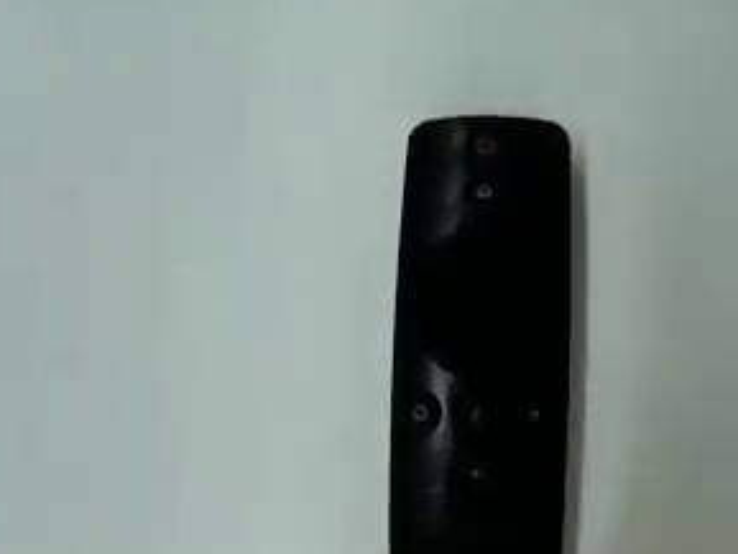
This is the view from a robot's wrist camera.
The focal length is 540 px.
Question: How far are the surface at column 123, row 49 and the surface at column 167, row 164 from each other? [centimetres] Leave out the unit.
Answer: 6.5

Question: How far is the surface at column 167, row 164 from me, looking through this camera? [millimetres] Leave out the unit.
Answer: 155

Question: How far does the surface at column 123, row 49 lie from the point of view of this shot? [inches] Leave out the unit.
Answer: 6.9

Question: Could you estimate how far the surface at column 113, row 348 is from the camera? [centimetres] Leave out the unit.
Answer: 14.7

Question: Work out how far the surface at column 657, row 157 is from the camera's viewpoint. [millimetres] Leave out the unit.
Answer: 119

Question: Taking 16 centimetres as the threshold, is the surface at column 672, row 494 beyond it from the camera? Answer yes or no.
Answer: no

